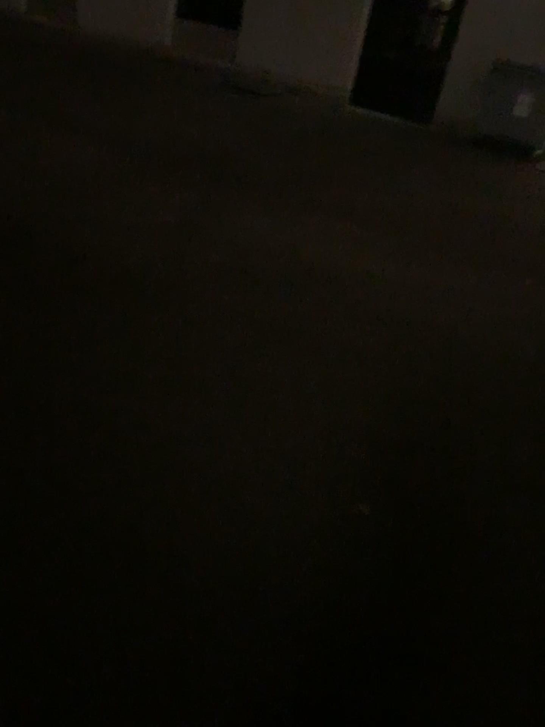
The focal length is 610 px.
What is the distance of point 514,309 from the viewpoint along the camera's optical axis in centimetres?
405

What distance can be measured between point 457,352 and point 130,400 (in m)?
1.82

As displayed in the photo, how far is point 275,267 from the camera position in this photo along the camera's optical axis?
13.4 feet

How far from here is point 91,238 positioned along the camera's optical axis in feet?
13.2

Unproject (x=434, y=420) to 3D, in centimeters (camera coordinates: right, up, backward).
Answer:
(72, -29, -270)

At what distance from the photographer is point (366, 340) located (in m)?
3.31

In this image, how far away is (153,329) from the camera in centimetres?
308

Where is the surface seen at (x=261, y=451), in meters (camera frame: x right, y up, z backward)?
(-0.04, -0.37, -2.33)

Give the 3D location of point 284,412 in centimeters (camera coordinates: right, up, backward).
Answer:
(5, -24, -259)

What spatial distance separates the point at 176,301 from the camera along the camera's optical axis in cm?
341

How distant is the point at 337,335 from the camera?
3.32 metres

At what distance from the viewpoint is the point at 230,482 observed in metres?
2.14

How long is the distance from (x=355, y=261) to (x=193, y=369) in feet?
6.63

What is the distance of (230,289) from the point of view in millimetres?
3660
